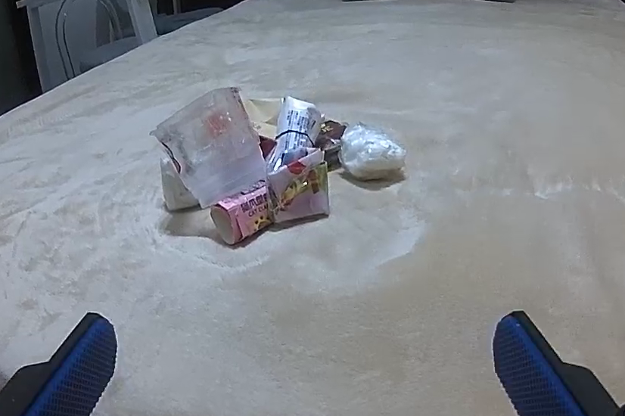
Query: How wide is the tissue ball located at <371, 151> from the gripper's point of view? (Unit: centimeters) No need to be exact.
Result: Roughly 6 centimeters.
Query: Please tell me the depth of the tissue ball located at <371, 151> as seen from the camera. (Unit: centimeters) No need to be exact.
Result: Roughly 39 centimeters.
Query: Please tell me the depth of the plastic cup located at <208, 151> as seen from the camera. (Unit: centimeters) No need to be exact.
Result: Roughly 34 centimeters.
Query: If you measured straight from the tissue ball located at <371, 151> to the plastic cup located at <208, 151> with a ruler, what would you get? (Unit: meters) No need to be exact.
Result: Roughly 0.14 meters.
